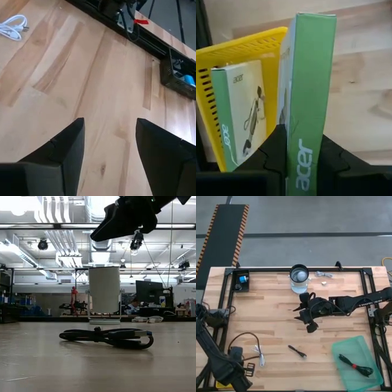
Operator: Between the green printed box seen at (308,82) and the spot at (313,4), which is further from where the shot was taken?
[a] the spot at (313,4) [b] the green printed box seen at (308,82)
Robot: a
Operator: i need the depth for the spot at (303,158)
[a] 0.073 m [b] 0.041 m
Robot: a
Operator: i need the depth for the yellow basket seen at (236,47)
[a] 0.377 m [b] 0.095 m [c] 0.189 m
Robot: c
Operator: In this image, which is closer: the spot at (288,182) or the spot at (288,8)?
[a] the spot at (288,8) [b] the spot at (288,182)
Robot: b
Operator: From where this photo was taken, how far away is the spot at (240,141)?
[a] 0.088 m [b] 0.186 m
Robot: b
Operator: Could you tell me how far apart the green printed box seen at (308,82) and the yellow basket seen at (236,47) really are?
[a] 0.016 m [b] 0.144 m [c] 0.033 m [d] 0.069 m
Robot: b
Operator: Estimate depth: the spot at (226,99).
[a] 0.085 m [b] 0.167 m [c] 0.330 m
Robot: b
